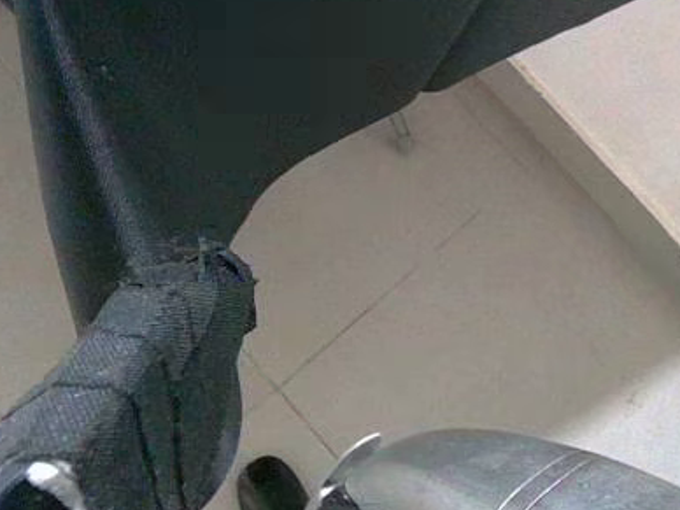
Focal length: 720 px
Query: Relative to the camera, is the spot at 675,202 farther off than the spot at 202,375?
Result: yep
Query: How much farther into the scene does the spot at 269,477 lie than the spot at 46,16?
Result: about 25.9 inches
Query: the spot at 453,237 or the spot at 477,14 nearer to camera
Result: the spot at 477,14
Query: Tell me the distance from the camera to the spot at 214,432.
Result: about 3.6 inches
